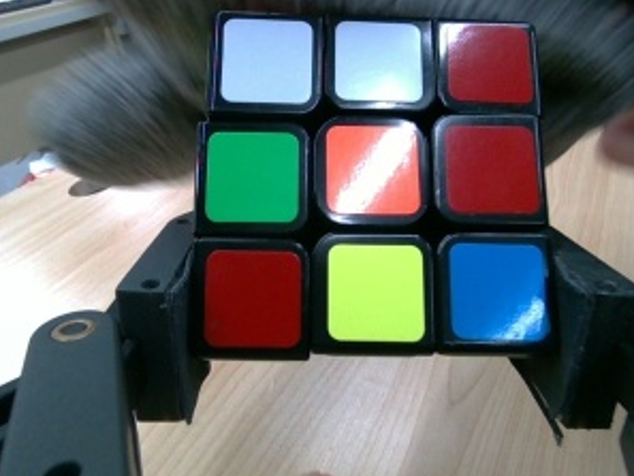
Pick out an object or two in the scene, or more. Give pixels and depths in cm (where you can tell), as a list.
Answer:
- colour-tiled puzzle cube [374,188]: 8.3 cm
- cloth [133,129]

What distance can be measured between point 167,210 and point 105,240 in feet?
0.18

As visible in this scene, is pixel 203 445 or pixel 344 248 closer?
pixel 344 248

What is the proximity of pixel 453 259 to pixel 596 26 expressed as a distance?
0.07m

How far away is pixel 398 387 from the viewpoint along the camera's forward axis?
219mm

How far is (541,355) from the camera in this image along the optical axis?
0.08 metres

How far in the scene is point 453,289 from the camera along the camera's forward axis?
8.0 centimetres

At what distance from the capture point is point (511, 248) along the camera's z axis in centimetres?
8.1

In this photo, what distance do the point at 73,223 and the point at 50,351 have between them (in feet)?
1.23

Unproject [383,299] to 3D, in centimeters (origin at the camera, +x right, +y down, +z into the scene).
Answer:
(1.1, 1.1, 7.9)

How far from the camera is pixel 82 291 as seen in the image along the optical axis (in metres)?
0.31

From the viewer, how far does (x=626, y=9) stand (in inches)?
4.03

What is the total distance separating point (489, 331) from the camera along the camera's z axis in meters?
0.08

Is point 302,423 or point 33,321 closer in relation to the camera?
point 302,423

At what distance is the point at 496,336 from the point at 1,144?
1.76 meters

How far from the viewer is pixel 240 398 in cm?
22.4

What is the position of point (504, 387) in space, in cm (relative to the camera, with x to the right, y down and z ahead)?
(8.5, 6.8, 21.2)

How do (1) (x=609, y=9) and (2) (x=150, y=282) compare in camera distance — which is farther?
(1) (x=609, y=9)
